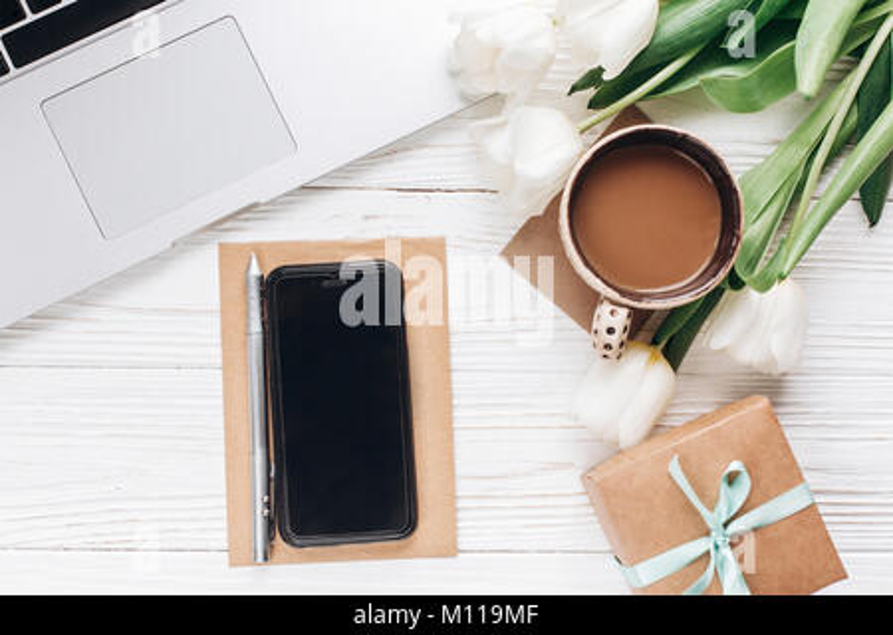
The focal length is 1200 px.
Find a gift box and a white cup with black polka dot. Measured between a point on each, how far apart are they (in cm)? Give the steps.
Gift box: pixel (715, 510), depth: about 60.4 cm
White cup with black polka dot: pixel (659, 300), depth: about 57.9 cm
Difference across the image: about 11.0 cm
Depth difference = 60.4 - 57.9 = 2.5 cm
Total distance = sqrt(difference across the image^2 + depth difference^2) = sqrt(11.0^2 + 2.5^2) = 11.3 cm
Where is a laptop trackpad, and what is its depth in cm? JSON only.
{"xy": [169, 127], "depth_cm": 59.8}
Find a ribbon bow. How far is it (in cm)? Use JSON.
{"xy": [719, 532], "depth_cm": 60.4}
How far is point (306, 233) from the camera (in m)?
0.64
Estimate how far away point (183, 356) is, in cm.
64.2
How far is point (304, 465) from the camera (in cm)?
63.4
